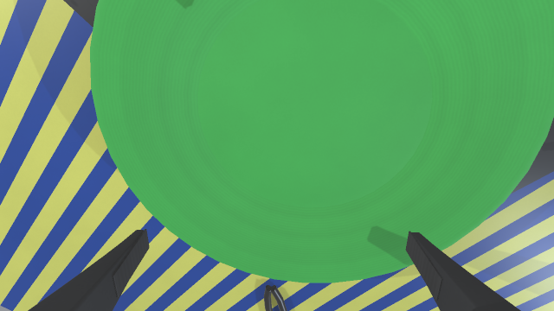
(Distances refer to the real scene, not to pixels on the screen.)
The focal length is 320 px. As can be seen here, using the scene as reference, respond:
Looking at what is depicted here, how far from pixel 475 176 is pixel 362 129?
6.1cm

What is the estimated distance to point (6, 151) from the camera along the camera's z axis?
0.194 metres

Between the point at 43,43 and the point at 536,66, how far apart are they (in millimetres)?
226

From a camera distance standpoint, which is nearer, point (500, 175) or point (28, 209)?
point (500, 175)

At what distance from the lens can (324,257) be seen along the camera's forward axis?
0.631ft

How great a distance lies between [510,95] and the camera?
0.453 ft

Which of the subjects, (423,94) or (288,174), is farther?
(288,174)

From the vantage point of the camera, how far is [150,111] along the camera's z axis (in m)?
0.159

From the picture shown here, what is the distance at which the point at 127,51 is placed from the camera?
141 millimetres

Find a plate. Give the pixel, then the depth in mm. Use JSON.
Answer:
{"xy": [322, 123], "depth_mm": 164}

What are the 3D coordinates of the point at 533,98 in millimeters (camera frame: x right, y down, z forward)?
(109, -24, 135)

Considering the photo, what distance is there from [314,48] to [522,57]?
0.279 feet

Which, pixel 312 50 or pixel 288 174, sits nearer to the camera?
pixel 312 50

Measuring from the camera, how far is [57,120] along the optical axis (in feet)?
0.592

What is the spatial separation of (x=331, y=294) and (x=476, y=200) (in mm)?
122

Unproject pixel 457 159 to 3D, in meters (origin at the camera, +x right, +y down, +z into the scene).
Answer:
(0.091, 0.002, 0.160)

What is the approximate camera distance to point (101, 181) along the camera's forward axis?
0.199m

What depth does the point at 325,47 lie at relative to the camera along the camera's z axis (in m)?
0.146
